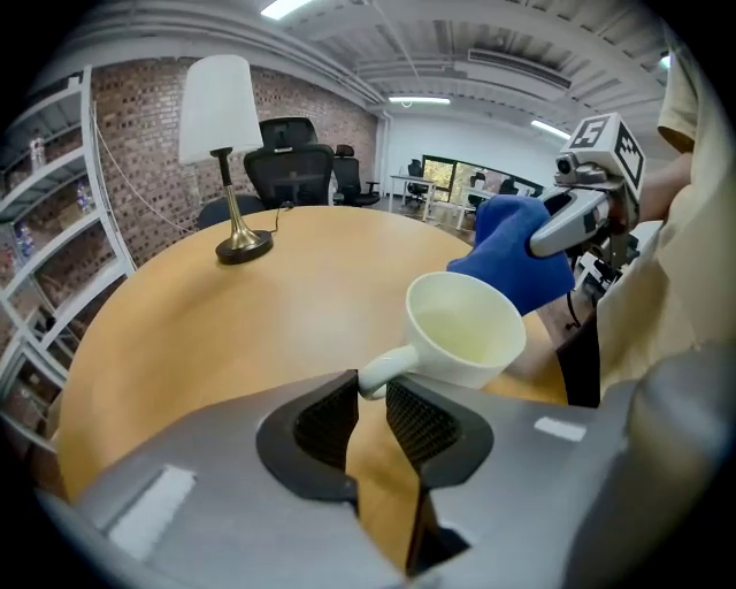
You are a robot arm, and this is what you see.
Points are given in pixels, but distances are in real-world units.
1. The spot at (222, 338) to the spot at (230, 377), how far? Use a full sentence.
The estimated distance from the spot at (230, 377) to the spot at (222, 338) is 5.9 cm.
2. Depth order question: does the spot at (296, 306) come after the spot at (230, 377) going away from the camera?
yep
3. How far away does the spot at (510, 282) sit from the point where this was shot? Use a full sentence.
The spot at (510, 282) appears at a camera distance of 14.7 cm.
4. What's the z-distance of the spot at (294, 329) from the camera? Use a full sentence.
Relative to the camera, the spot at (294, 329) sits at a depth of 19.7 cm.
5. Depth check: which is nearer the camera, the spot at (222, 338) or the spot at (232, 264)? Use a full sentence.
When the spot at (222, 338) and the spot at (232, 264) are compared by distance to the camera, the closer is the spot at (222, 338).
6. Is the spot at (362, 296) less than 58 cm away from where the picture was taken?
yep
